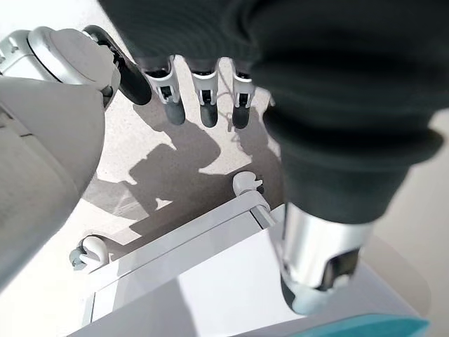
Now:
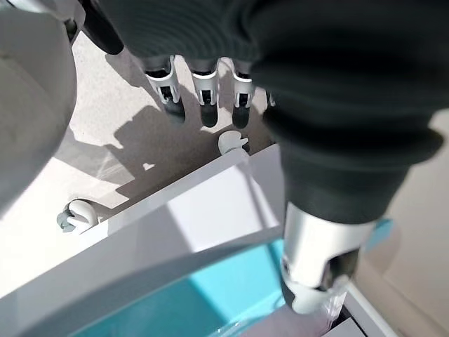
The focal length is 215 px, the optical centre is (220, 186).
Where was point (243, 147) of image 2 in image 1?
[257, 189]
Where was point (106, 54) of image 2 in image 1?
[134, 104]
